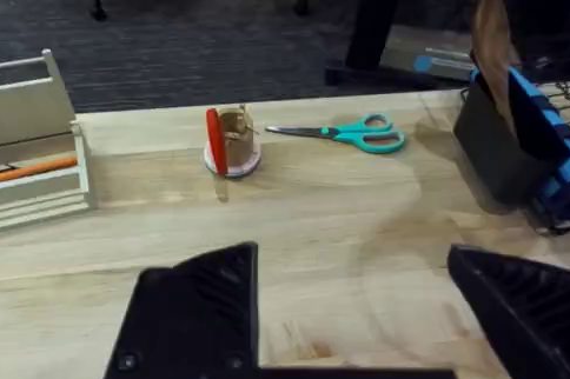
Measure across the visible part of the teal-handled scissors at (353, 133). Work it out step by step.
Physical size ~ 18.3 cm
Opposite edges: (282, 133), (403, 133)
Apparent size = 403 - 282 = 121 px
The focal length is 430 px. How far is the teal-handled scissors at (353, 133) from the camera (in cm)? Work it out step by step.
Distance = focal length * physical size / apparent size = 430 * 18.3 / 121 = 65.0 cm
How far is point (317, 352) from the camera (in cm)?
48.0
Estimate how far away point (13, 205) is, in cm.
55.9
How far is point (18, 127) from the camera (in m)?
0.558
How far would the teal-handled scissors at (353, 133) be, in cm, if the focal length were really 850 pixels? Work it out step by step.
Distance = focal length * physical size / apparent size = 850 * 18.3 / 121 = 128.6 cm
